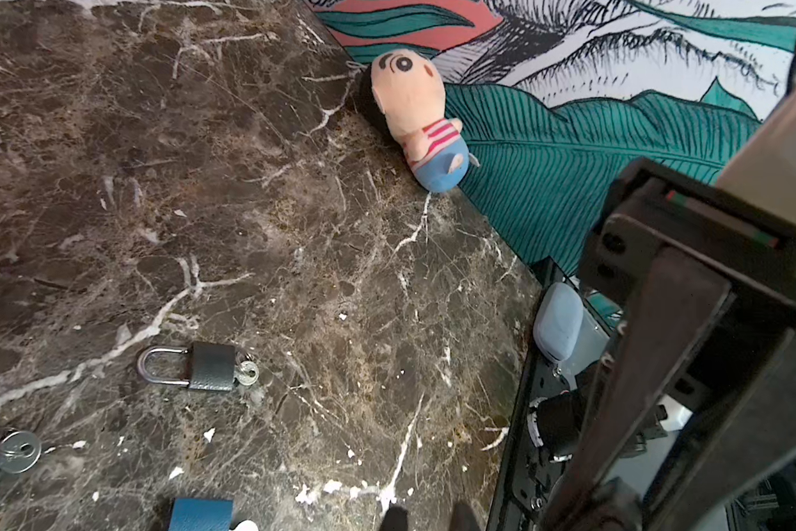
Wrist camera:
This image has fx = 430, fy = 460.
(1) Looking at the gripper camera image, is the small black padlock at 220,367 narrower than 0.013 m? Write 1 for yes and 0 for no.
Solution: 0
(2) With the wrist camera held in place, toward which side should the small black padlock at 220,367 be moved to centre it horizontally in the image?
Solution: right
